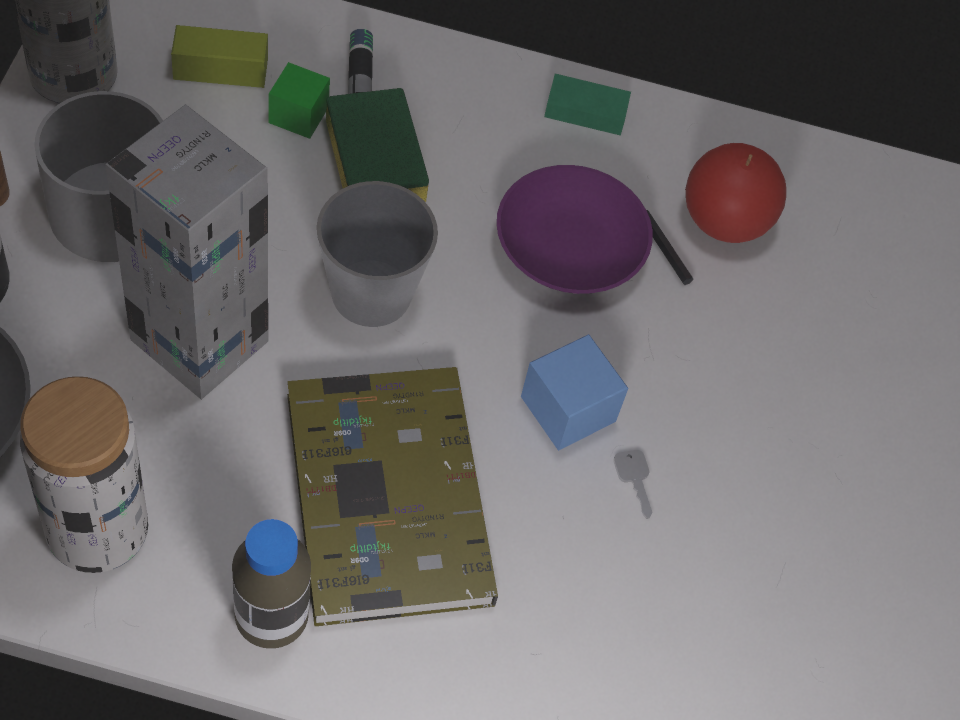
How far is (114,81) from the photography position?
1.228 m

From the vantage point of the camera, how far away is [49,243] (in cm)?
115.2

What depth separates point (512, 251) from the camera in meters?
1.172

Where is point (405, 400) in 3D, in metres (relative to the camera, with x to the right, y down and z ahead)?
(-0.051, 0.027, 1.096)

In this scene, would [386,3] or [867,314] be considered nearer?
[867,314]

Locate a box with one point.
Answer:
(192,248)

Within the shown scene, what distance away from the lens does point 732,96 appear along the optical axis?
2525 mm

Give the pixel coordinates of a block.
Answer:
(573, 392)

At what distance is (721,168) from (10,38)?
5.155ft

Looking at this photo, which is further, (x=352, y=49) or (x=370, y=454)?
(x=352, y=49)

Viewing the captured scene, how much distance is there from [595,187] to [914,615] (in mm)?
386

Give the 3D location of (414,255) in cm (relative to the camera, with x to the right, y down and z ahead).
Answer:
(-4.6, -7.4, 114.0)

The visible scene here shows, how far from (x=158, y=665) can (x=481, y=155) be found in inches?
18.24

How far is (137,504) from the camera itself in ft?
3.240

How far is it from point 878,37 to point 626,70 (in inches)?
17.11

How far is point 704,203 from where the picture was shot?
117.6cm

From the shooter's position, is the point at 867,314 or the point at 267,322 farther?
the point at 867,314

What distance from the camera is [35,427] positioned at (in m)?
0.913

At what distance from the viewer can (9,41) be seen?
2424mm
